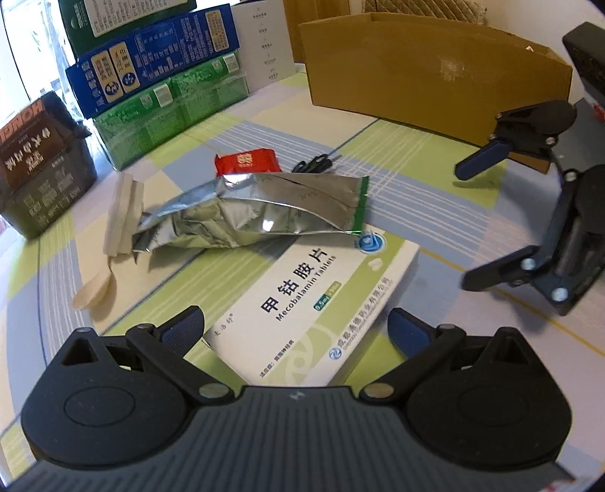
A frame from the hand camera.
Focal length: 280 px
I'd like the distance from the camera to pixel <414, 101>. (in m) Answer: Pixel <414, 101> sits about 0.278 m away.
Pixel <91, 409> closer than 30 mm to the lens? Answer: nope
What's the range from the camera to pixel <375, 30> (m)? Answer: It's 0.239 m away.
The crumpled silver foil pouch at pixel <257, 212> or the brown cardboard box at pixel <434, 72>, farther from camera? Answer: Probably the brown cardboard box.
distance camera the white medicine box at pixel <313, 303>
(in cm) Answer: It's about 13.9 cm away.
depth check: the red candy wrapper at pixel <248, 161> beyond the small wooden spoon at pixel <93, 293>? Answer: yep
